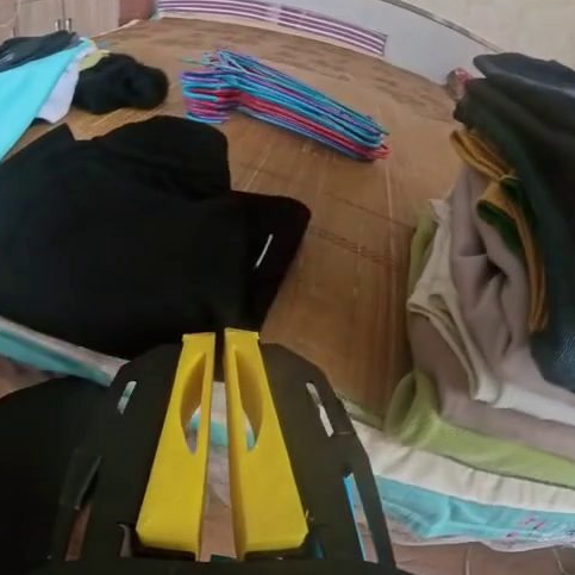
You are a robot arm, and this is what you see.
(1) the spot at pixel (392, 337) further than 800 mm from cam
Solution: no
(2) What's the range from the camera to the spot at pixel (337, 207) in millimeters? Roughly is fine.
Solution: 462
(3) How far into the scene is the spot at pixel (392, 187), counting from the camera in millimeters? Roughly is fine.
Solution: 558
